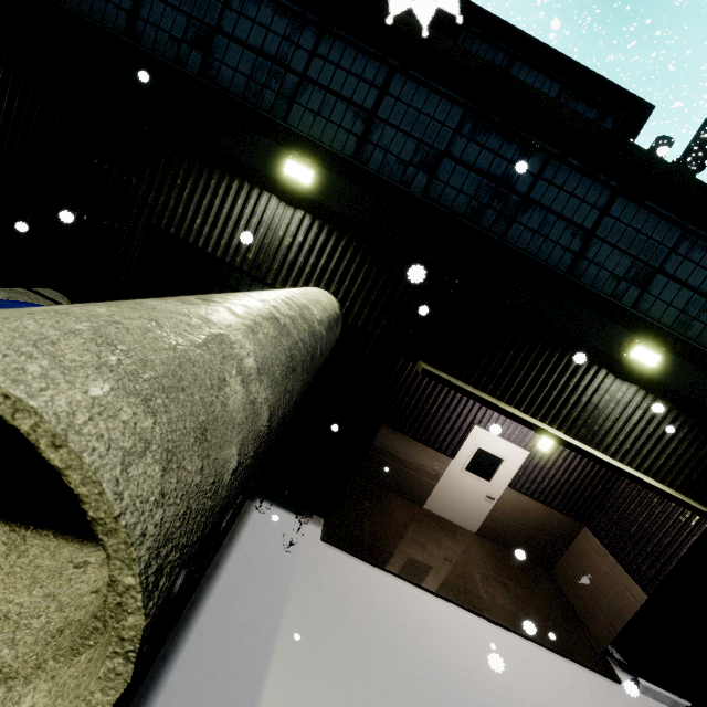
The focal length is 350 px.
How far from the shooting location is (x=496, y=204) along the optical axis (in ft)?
18.3

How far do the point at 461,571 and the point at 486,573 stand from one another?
78cm

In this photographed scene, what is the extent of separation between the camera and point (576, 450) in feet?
18.5

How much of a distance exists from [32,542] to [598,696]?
343 inches

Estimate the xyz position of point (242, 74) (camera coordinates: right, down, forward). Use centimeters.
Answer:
(-170, -426, 540)

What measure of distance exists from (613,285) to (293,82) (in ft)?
19.6

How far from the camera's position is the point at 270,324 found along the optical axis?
211cm

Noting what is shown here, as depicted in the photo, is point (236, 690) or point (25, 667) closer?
point (25, 667)

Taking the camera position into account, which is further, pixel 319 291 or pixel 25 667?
pixel 319 291

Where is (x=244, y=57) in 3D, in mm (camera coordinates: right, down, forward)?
(-1648, -4477, 5355)

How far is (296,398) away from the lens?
2289mm

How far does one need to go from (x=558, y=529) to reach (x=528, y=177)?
807cm

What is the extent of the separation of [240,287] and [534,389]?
17.3ft

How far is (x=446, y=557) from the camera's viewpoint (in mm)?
7383

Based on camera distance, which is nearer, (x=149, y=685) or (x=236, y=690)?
(x=149, y=685)

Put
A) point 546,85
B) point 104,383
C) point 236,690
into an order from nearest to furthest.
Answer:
point 104,383, point 236,690, point 546,85

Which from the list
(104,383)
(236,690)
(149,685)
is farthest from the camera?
(236,690)

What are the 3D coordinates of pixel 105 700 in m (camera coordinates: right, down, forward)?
(-0.55, 0.77, 0.78)

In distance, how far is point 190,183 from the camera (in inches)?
221

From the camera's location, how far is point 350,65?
5.30 m

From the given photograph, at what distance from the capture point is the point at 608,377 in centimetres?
588

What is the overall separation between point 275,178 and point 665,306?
6.61m

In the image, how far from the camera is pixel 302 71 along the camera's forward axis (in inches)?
211
